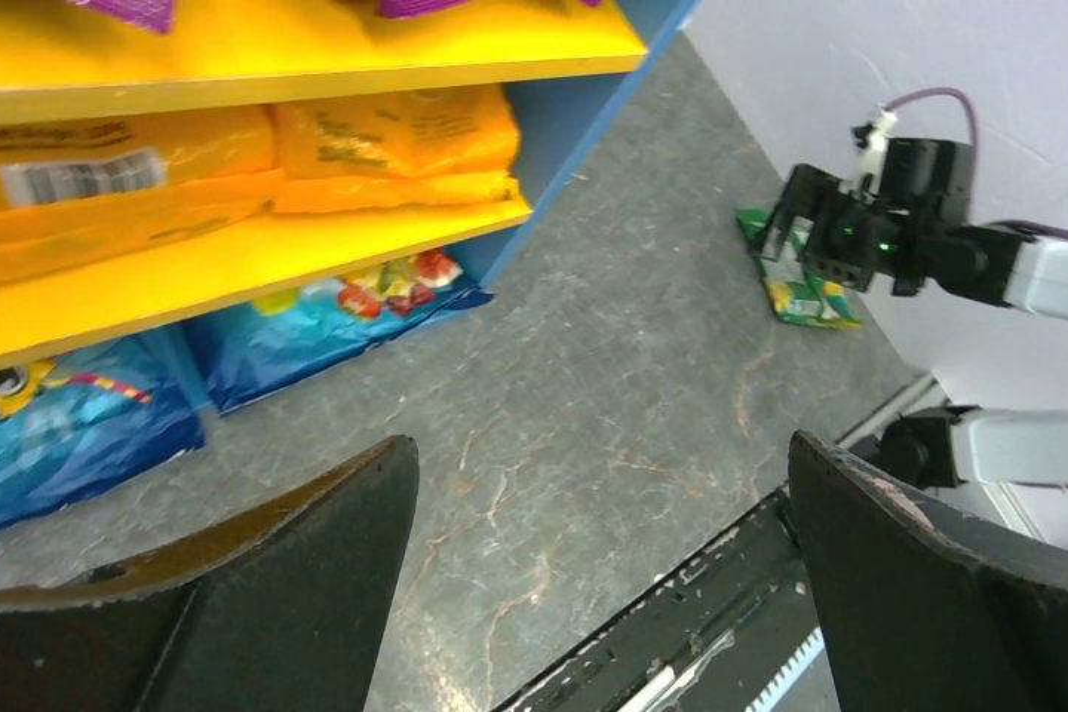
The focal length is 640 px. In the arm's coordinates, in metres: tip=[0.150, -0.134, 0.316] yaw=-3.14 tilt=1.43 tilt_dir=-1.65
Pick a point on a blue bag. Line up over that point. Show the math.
Blue bag: at (281, 337)
Where the gripper would land: (349, 616)
Offset right in the image ≈ -0.077 m
Offset up in the image ≈ 0.150 m
Image right, in the arm's axes = (cos(yaw), sin(yaw)) = (cos(-3.14), sin(-3.14)) = (-1.000, -0.002)
Image up, in the arm's axes = (-sin(yaw), cos(yaw)) = (0.002, -1.000)
Move = offset right × image right + offset up × image up = -0.077 × (-1.000, -0.002) + 0.150 × (0.002, -1.000) = (0.077, -0.150) m
Target = tip + move = (0.150, -0.134) + (0.077, -0.150) = (0.227, -0.284) m
Length of the move = √(0.077² + (-0.150)²) = 0.169 m
Already lined up (within 0.02 m)? 0.169 ≥ 0.02, so no
